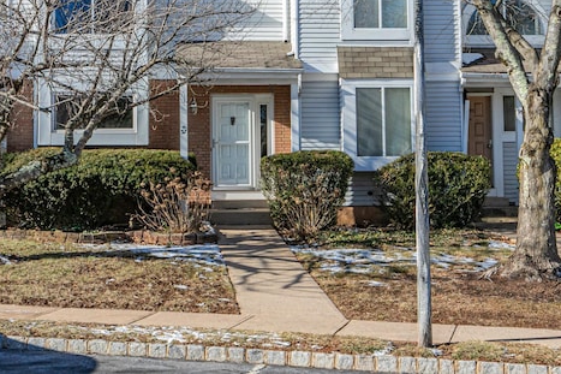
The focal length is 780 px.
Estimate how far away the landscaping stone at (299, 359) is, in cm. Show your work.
Edge pixels: (289, 359), (310, 359)
Real size ~ 18.8 cm
Size in the image = 310 - 289 = 21 px
Distance = focal length * real size / size in the image = 780 * 18.8 / 21 = 698.3 cm
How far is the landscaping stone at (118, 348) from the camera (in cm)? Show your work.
Edge pixels: (107, 348), (127, 348)
Real size ~ 18.9 cm
Size in the image = 127 - 107 = 20 px
Distance = focal length * real size / size in the image = 780 * 18.9 / 20 = 737.1 cm
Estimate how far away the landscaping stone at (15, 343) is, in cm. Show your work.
Edge pixels: (4, 342), (26, 343)
Real size ~ 21.6 cm
Size in the image = sqrt((26 - 4)**2 + (343 - 342)**2) = 22 px
Distance = focal length * real size / size in the image = 780 * 21.6 / 22 = 765.8 cm
